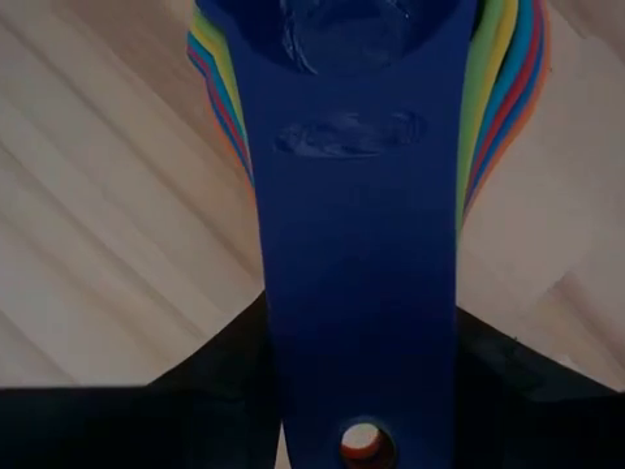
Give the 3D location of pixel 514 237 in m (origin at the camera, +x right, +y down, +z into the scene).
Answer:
(0.082, 0.001, 0.169)

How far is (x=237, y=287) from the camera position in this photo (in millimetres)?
177

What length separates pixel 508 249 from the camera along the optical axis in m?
0.170

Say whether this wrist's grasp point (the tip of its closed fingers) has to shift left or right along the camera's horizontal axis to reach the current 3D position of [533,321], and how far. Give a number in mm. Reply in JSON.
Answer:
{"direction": "right", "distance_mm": 80}

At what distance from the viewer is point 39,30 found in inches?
6.67

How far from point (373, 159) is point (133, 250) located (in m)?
0.142

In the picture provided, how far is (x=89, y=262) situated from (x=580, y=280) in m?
0.205

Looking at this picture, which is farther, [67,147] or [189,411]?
[67,147]

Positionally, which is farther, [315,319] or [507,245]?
[507,245]

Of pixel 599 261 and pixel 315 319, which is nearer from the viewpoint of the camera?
pixel 315 319

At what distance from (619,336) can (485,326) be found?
0.133 metres

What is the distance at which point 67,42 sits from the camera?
169 millimetres

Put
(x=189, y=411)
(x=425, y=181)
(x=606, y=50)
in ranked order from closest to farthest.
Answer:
(x=189, y=411)
(x=425, y=181)
(x=606, y=50)

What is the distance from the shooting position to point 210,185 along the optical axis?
17.3 centimetres

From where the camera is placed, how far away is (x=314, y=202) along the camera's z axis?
66mm

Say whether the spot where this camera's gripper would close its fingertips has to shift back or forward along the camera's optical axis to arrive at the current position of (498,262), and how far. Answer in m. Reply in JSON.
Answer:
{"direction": "forward", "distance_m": 0.062}

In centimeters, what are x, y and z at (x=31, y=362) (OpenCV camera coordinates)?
(-12.3, 5.6, 18.5)

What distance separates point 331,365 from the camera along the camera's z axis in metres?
0.074

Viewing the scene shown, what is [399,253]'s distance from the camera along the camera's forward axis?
68 mm

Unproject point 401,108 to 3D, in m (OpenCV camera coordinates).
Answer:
(0.013, -0.019, 0.062)

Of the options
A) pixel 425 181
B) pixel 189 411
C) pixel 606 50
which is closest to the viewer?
pixel 189 411

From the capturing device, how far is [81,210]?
17.6 cm

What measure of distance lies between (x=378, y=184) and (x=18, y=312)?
0.185 meters

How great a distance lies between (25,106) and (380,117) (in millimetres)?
172

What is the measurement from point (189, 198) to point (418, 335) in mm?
126

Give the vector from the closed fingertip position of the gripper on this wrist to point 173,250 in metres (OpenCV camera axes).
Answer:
(-0.070, -0.013, 0.067)

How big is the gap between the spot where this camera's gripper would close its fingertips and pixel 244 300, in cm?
8.0
